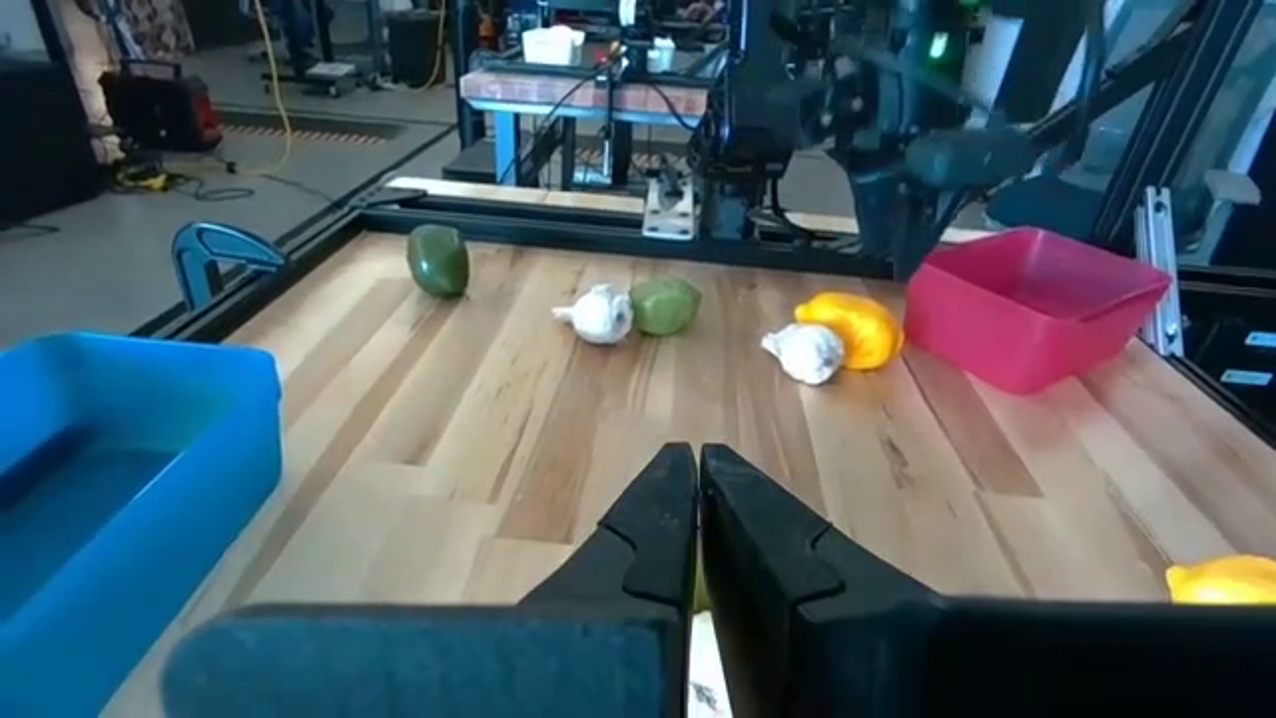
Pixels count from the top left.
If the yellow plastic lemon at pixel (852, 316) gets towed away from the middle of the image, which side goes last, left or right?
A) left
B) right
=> A
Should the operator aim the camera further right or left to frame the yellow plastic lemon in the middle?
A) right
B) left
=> A
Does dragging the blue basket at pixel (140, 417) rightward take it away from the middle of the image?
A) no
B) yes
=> A
